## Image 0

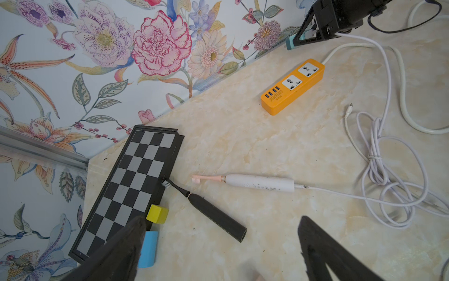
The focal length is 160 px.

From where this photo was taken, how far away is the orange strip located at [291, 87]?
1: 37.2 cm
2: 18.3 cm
1
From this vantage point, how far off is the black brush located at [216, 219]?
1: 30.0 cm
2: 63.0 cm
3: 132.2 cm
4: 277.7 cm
1
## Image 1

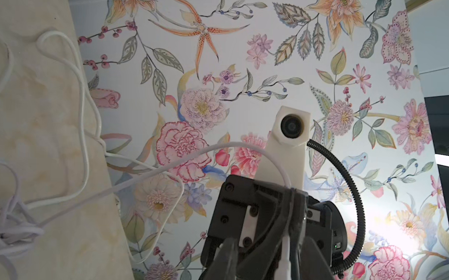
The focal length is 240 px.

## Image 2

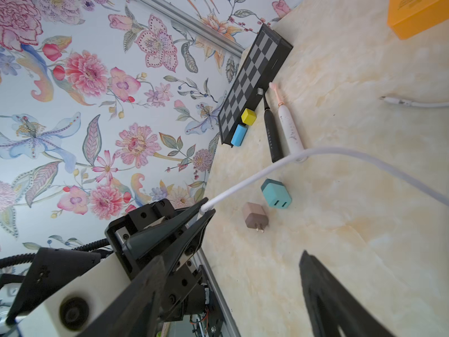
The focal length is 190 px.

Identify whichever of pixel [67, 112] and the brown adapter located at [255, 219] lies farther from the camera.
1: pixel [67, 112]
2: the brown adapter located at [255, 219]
1
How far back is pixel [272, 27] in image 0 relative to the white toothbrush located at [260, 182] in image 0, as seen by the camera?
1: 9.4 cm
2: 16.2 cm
2
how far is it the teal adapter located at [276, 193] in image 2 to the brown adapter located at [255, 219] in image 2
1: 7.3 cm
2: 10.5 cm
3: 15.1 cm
1
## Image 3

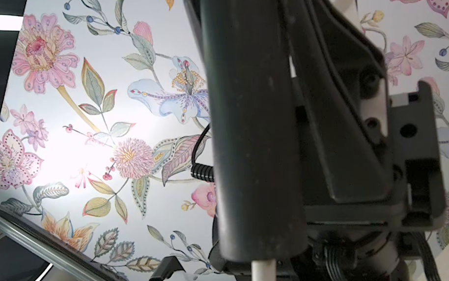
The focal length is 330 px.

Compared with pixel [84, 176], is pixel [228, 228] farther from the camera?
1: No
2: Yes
1
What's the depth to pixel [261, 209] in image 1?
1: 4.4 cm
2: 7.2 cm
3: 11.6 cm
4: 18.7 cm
4
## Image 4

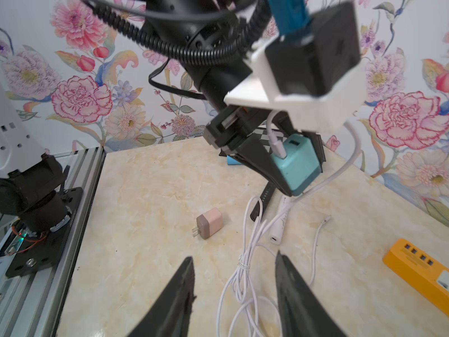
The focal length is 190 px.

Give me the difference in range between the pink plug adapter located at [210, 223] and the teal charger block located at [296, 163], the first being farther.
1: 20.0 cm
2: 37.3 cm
1
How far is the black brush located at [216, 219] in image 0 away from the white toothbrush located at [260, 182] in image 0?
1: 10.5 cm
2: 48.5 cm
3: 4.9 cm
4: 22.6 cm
1
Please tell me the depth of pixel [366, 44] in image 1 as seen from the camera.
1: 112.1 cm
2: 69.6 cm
2
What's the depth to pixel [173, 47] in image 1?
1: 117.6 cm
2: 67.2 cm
2
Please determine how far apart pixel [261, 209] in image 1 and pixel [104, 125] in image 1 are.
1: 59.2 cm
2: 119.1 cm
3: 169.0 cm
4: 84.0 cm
1
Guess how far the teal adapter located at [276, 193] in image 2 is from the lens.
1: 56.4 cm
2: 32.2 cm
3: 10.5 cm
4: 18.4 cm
2
